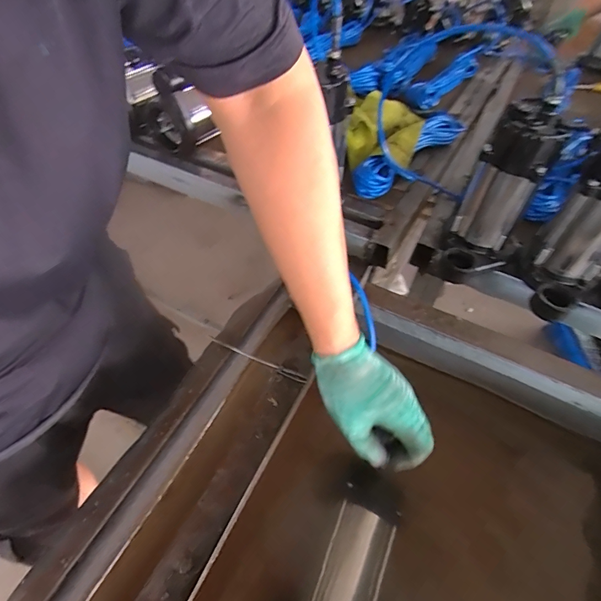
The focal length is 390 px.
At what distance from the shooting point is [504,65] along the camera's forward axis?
1.271 m

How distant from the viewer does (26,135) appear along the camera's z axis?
0.206m

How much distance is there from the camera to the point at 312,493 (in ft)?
1.832

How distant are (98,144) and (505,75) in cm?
142.9

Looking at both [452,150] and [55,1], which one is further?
[452,150]

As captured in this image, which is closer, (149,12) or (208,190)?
(149,12)

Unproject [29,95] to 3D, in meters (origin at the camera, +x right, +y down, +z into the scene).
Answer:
(-0.141, -0.106, 0.203)

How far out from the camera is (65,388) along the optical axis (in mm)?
431

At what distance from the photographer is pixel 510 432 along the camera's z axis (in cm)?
65.5

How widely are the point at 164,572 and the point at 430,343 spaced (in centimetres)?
44.3

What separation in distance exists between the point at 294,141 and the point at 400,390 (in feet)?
0.819

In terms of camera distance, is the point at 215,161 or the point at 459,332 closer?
the point at 459,332

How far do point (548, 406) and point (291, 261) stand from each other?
0.467 meters

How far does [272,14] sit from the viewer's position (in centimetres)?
26.9

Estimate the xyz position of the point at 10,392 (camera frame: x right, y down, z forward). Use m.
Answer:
(-0.286, 0.091, 0.385)

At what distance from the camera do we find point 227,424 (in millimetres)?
596

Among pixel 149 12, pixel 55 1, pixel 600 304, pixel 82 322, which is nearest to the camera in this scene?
pixel 55 1

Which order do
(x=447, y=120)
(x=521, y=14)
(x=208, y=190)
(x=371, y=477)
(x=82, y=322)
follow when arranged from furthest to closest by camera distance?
(x=521, y=14), (x=447, y=120), (x=208, y=190), (x=371, y=477), (x=82, y=322)

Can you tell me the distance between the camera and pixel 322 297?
360 mm

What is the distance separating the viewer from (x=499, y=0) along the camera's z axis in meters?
1.292

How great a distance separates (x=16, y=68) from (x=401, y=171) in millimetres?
674

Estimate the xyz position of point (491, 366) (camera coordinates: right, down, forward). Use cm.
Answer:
(28.0, 9.6, 57.1)

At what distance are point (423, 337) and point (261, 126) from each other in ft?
1.329
